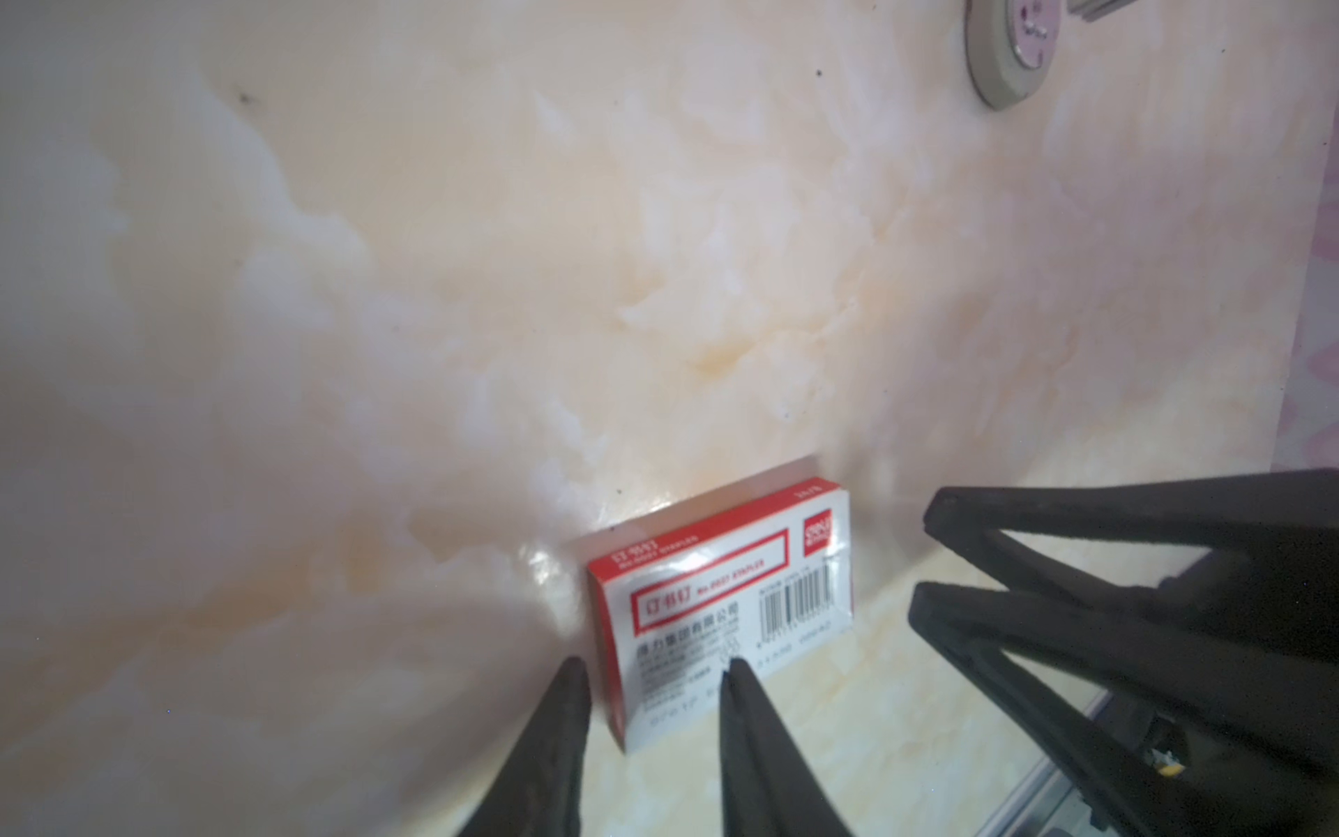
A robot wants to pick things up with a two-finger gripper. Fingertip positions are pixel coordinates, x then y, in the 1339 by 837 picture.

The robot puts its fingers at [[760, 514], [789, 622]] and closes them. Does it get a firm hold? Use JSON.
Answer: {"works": false, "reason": "too_narrow"}

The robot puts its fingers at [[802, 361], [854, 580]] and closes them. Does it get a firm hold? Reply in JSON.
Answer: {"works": false, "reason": "slips"}

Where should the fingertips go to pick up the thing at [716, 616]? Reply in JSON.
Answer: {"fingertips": [[709, 481], [725, 704]]}

